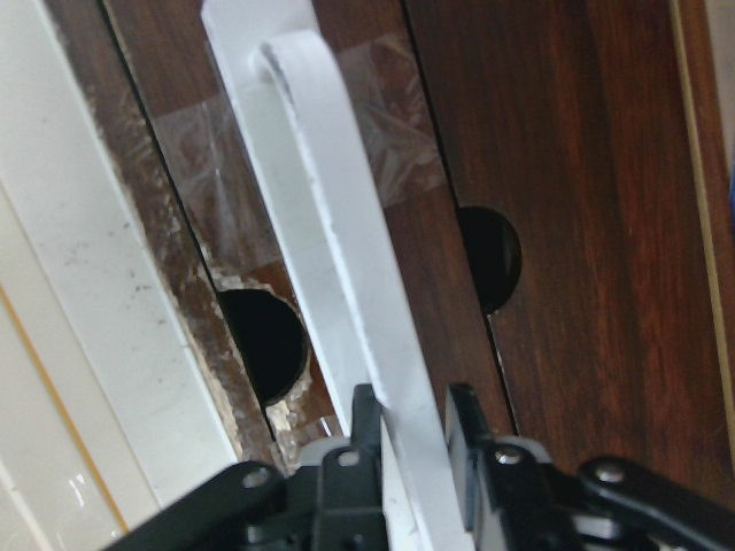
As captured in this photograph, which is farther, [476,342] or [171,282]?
[476,342]

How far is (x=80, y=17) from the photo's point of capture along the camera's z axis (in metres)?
0.14

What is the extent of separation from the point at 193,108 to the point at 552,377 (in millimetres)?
152

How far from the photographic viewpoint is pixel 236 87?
14.0cm

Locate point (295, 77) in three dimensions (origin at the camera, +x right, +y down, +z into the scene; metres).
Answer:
(-0.018, -0.044, 0.120)

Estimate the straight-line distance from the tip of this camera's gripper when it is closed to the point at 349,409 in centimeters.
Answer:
2.2

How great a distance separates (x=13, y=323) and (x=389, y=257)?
0.11 m

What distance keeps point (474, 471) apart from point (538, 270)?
91 mm

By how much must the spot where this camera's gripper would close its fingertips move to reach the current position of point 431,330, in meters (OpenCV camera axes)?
(0.007, -0.020, 0.022)

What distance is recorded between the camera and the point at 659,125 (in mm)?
194

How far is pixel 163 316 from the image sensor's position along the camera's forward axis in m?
0.16

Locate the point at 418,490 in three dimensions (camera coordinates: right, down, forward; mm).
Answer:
(11, 59, 145)

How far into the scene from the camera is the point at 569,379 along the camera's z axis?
0.663 ft

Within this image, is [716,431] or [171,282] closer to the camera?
[171,282]

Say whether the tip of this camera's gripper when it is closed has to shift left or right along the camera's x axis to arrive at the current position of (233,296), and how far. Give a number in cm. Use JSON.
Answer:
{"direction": "left", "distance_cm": 5.4}

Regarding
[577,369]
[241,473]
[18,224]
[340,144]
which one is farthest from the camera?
[577,369]

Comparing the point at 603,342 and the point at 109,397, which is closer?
the point at 109,397

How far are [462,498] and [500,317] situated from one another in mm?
76

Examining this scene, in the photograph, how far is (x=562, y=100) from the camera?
0.18 metres

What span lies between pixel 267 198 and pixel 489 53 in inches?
3.32

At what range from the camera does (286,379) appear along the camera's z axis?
0.560 ft

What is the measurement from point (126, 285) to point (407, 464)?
9.4 centimetres

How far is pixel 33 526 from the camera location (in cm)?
16.1

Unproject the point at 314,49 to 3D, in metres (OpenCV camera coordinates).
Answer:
(-0.014, -0.051, 0.123)

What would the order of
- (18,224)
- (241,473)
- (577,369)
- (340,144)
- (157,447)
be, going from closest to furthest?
(241,473)
(340,144)
(18,224)
(157,447)
(577,369)

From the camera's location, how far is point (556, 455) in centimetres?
20.7

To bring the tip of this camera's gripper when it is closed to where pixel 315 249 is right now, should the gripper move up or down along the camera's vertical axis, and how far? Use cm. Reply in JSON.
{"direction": "up", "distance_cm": 4.5}
